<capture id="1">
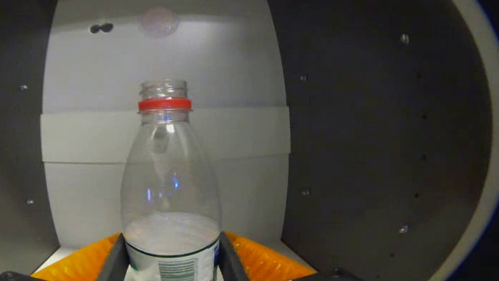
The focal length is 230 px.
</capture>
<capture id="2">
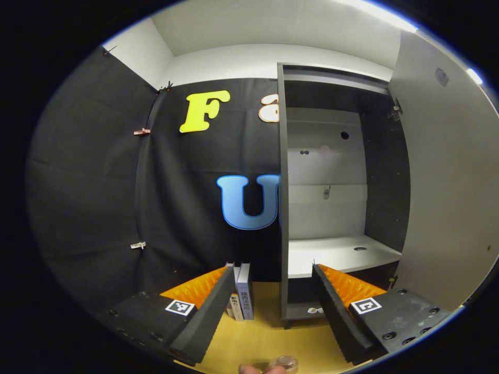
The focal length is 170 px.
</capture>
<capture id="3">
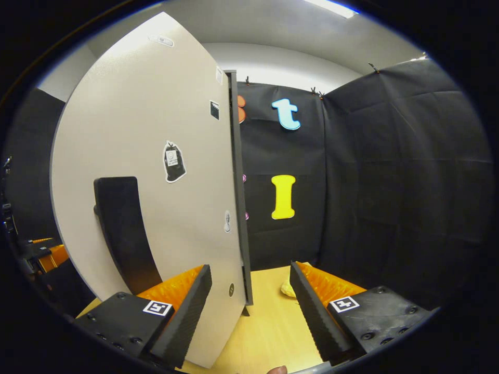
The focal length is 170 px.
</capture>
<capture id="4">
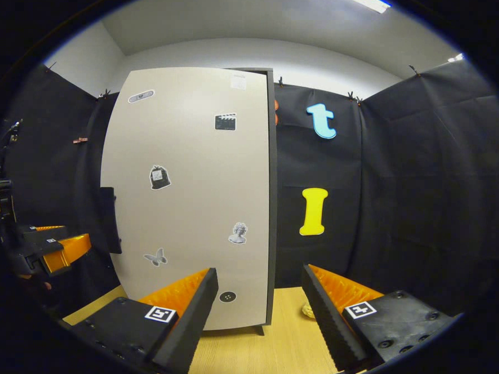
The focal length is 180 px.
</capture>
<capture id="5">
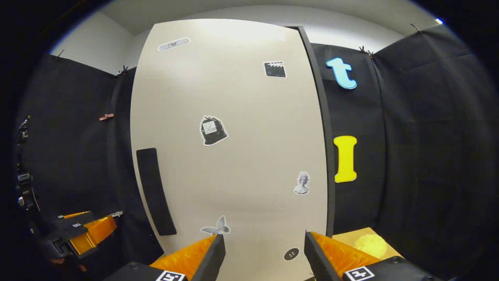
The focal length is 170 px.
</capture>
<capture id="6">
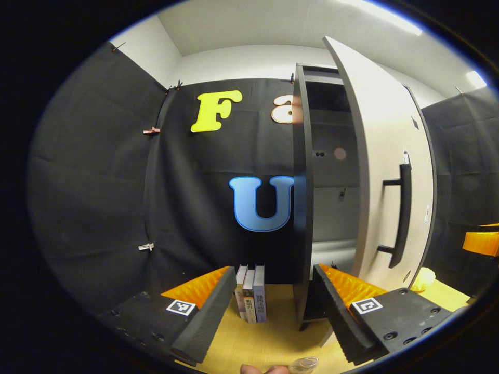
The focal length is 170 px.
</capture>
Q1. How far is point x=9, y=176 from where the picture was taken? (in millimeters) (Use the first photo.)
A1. About 138 millimeters

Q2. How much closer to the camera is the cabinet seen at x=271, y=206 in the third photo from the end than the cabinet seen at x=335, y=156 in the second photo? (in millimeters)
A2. 228 millimeters

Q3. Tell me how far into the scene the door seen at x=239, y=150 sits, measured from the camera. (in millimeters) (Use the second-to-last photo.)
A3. About 281 millimeters

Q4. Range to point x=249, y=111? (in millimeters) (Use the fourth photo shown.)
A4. About 351 millimeters

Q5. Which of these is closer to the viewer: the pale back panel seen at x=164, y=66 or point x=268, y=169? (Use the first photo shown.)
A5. The pale back panel seen at x=164, y=66

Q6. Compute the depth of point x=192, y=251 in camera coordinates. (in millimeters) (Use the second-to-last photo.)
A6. About 96 millimeters

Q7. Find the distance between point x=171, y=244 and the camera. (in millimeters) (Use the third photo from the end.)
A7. About 316 millimeters

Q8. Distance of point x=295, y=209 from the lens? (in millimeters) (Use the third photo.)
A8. About 1040 millimeters

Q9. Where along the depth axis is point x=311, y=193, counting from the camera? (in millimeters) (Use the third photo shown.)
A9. About 1052 millimeters

